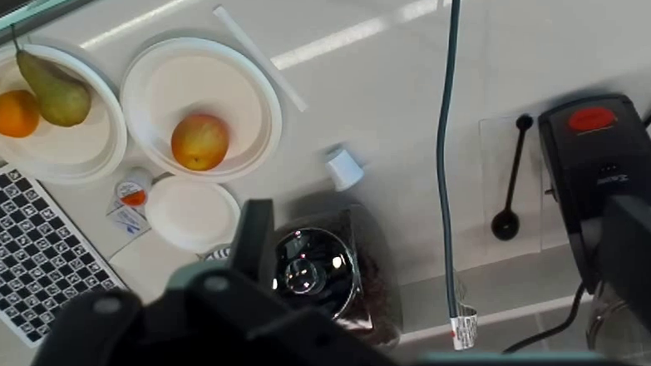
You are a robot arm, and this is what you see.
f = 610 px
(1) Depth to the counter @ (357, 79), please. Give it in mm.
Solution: 797mm
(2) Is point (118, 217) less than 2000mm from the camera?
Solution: yes
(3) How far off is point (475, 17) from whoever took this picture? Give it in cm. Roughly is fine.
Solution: 73cm
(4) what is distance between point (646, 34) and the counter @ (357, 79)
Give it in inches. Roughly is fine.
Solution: 14in
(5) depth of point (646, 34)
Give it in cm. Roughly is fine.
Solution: 72cm
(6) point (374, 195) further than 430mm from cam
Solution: yes
